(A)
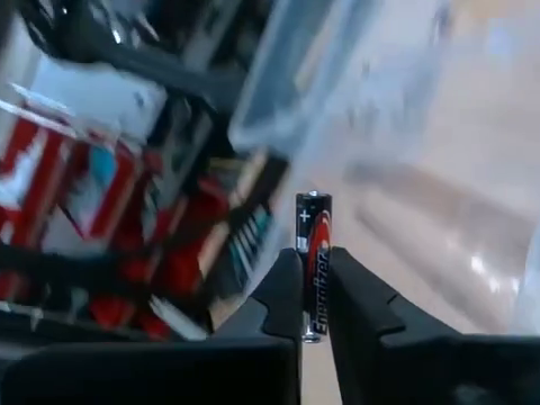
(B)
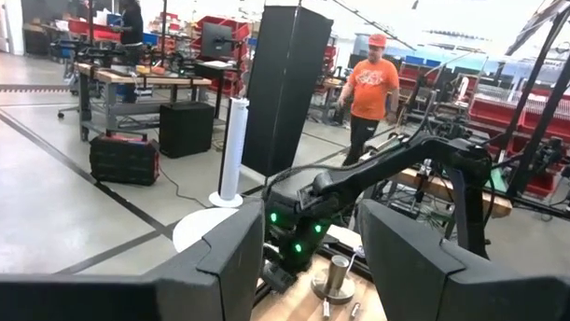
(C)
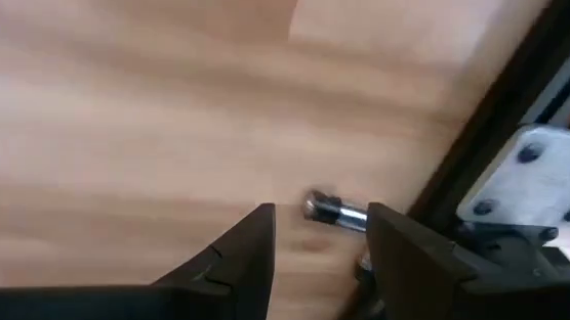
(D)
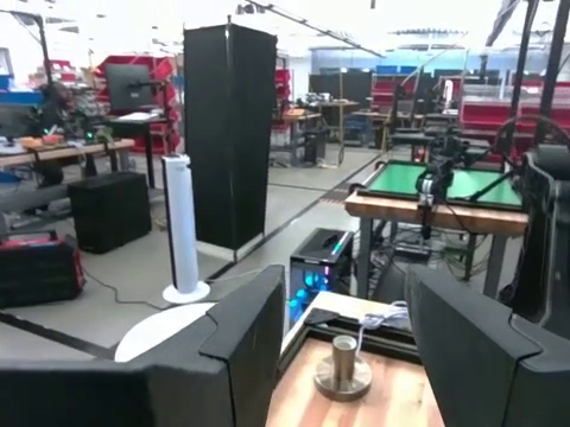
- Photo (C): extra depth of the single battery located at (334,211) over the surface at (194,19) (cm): 5.2
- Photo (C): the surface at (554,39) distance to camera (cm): 11.6
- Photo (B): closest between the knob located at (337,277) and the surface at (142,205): knob located at (337,277)
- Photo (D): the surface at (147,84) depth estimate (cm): 447.3
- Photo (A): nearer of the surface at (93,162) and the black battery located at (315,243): black battery located at (315,243)
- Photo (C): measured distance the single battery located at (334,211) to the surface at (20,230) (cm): 14.5
